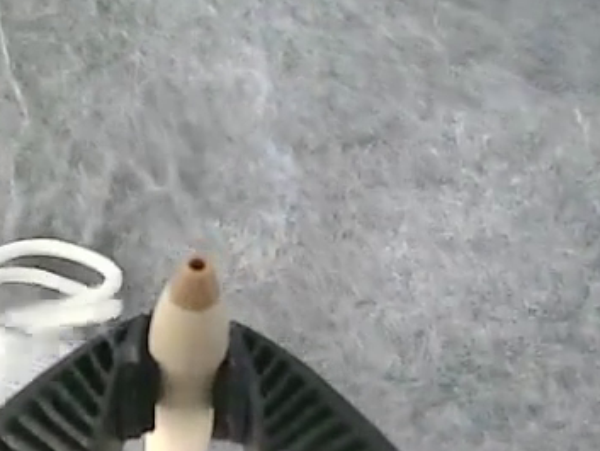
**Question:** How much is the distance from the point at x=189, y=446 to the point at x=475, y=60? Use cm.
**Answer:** About 18cm.

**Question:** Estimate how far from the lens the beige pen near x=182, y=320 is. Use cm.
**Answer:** About 12cm.

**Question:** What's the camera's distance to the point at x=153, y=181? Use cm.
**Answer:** About 28cm.

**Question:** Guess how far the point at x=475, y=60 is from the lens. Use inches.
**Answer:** About 11in.

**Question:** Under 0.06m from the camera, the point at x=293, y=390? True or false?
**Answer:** False.

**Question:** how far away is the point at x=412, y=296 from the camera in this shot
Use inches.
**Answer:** About 11in.

